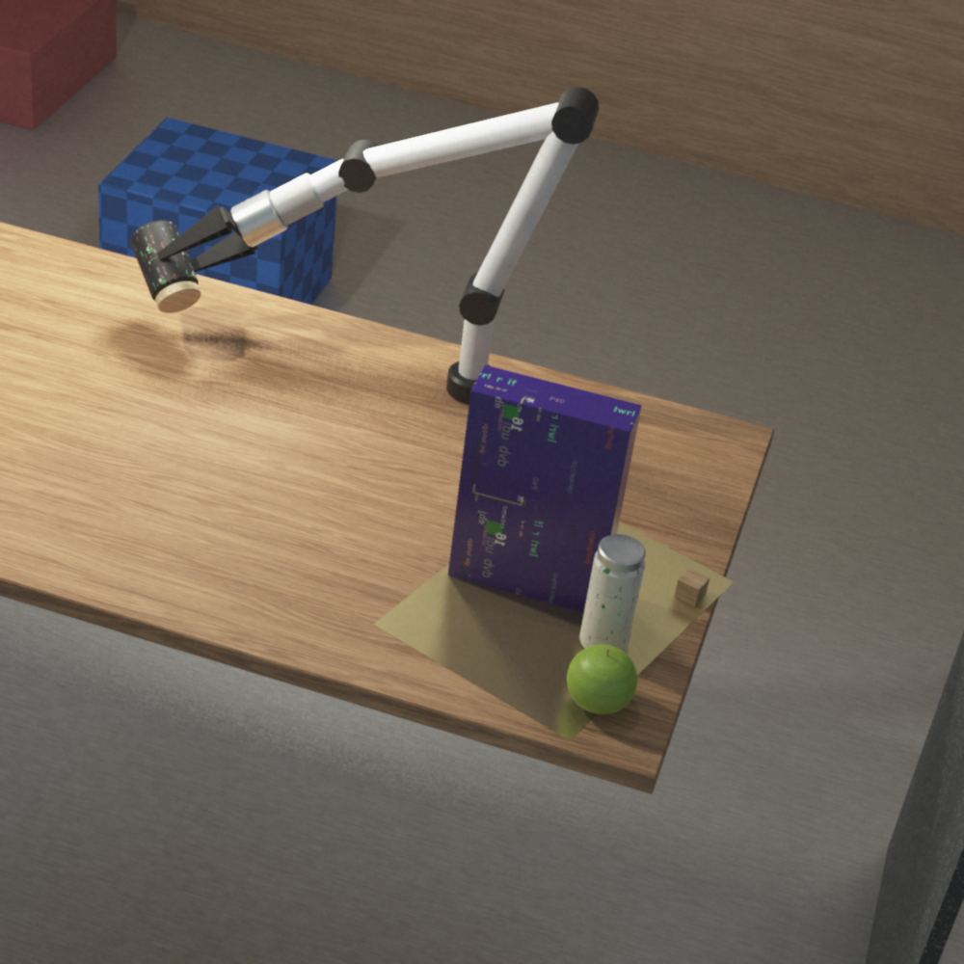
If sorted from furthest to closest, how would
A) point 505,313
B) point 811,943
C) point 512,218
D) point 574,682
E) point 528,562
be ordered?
point 505,313
point 811,943
point 512,218
point 528,562
point 574,682

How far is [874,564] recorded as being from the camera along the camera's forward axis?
371.1 cm

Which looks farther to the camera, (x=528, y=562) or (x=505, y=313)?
(x=505, y=313)

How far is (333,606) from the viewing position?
92.26 inches

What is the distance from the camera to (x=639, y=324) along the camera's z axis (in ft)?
14.068

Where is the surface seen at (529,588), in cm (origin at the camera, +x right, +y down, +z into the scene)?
(5.9, 13.1, 238.4)

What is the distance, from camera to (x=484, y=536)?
7.731ft

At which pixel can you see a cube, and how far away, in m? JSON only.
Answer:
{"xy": [691, 587], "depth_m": 2.399}

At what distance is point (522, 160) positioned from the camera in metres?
4.822

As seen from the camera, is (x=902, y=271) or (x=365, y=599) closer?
(x=365, y=599)

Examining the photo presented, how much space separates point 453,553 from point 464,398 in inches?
14.51

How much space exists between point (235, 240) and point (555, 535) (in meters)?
0.715

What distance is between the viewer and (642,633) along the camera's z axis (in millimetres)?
2363

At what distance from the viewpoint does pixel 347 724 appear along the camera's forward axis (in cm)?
322.9

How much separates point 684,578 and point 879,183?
2.604 metres

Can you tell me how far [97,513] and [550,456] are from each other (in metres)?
0.595

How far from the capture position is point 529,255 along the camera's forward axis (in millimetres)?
4467

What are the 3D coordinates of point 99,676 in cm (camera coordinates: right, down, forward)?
(-64.3, 32.7, 325.6)
